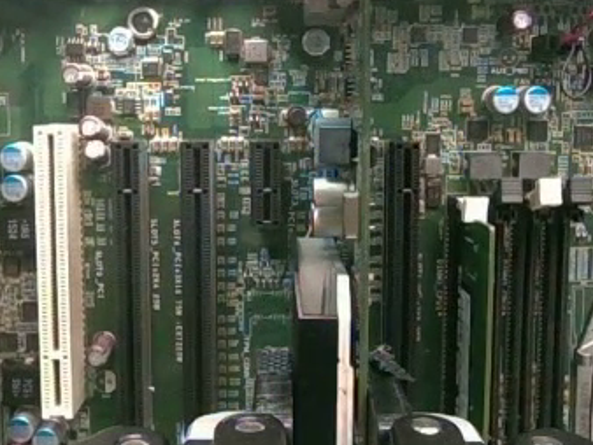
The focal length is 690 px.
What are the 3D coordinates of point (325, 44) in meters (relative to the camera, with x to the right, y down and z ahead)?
(0.009, -0.053, 0.203)

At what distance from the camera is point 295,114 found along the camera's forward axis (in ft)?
0.68

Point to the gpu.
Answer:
(323, 395)

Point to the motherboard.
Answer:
[521, 253]

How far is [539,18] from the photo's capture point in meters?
0.20

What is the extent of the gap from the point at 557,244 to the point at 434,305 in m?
0.04

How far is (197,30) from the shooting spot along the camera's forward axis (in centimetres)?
20.3

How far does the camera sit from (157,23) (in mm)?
201

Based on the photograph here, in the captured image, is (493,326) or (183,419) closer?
(493,326)

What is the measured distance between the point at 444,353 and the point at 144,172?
10.7cm

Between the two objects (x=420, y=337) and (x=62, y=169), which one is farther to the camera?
(x=420, y=337)

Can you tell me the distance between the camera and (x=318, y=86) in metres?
0.21

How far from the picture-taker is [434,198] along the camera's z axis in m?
0.21

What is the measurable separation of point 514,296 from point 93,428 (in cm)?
13.7

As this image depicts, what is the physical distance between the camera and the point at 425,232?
21.5cm

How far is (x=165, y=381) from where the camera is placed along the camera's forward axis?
219 mm

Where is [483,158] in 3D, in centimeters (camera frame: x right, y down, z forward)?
(5.7, -2.0, 20.9)

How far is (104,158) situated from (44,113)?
24 millimetres
